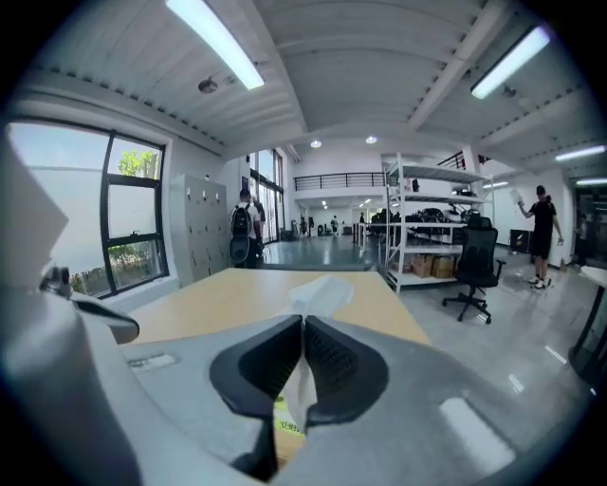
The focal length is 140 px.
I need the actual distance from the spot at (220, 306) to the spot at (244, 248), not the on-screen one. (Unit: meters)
It's about 2.103m.
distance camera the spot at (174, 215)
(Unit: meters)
Its depth is about 1.571m.
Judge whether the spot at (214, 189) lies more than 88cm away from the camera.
Yes
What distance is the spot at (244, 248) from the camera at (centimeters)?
Close to 243.2cm.
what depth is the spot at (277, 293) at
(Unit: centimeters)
It's 60.0cm away.
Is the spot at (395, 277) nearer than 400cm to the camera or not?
Yes
